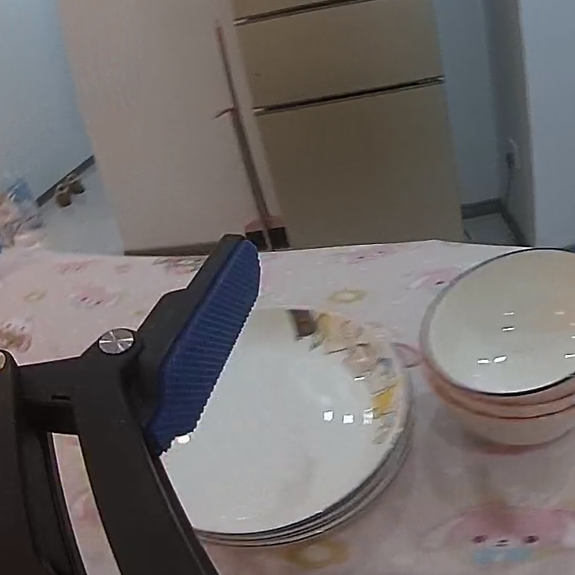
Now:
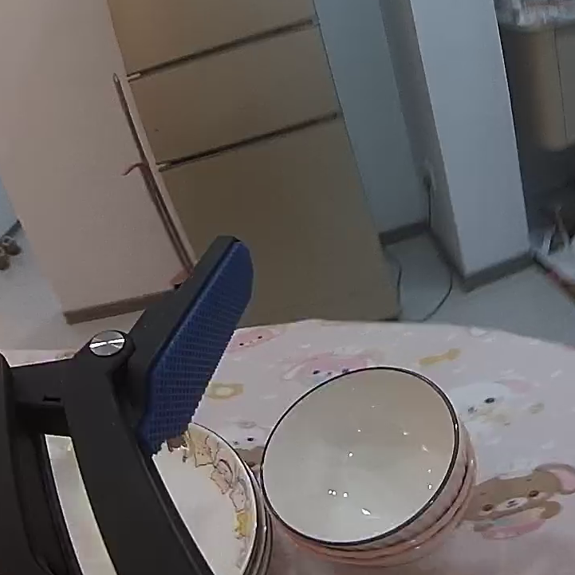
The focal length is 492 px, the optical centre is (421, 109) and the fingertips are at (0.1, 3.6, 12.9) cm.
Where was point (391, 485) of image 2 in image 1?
[540, 359]
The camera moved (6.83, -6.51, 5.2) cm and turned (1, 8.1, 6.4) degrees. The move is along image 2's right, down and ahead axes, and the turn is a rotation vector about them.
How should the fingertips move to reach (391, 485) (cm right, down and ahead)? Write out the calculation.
Match in image 1: (540, 359)
Lens distortion: too large to triangulate
Depth by eye ≈ 21.5 cm
Right of the camera ≈ -1.7 cm
Down from the camera ≈ 21.0 cm
From the fingertips = (right, down, depth) - fingertips = (-1.7, 21.0, 21.5) - (0.1, 3.6, 12.9) = (-1.8, 17.4, 8.6) cm
Is that point where the fingertips would close? no
